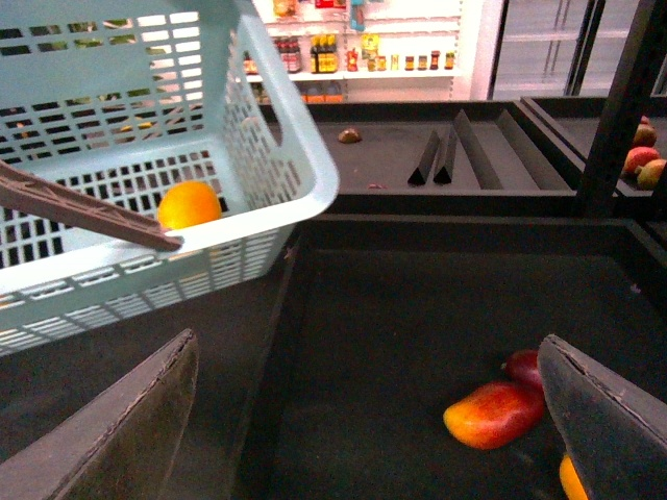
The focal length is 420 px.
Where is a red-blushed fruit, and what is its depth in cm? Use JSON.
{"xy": [496, 414], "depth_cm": 47.3}
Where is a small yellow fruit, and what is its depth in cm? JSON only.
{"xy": [191, 203], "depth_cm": 40.0}
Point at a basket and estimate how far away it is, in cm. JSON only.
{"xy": [128, 99], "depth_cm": 42.9}
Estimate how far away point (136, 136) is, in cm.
46.7
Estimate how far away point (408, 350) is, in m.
0.62
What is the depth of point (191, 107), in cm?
46.2
